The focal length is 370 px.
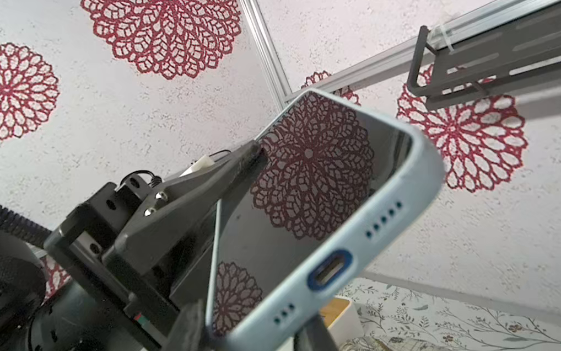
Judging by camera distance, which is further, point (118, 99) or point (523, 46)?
point (118, 99)

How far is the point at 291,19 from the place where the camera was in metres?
0.808

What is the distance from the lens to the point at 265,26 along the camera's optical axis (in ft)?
2.907

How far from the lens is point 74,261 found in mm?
179

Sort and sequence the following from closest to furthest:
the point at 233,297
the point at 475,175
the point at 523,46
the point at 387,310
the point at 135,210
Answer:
the point at 233,297
the point at 135,210
the point at 523,46
the point at 475,175
the point at 387,310

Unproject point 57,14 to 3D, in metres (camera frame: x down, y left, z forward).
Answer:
(-0.301, 0.447, 0.671)

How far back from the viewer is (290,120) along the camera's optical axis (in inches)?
7.20

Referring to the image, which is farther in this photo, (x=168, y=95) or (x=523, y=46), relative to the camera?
(x=168, y=95)

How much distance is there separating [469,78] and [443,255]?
1.339 feet

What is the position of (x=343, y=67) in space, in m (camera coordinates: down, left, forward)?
(-0.210, -0.126, 0.747)

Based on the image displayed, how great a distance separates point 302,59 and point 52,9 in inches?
21.07

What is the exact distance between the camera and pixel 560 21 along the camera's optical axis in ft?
1.368

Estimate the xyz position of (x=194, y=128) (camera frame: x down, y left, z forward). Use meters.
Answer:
(-0.101, 0.195, 0.810)

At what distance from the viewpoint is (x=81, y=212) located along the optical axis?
192 mm

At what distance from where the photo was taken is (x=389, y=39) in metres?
0.642

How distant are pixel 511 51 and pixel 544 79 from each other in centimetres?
5.9

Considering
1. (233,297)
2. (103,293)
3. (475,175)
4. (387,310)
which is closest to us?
(233,297)

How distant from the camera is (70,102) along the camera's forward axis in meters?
0.681

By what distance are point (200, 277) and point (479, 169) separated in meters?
0.569

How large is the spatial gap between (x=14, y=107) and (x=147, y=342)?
645 mm

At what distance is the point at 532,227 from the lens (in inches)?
23.69

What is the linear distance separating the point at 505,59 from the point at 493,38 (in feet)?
0.169
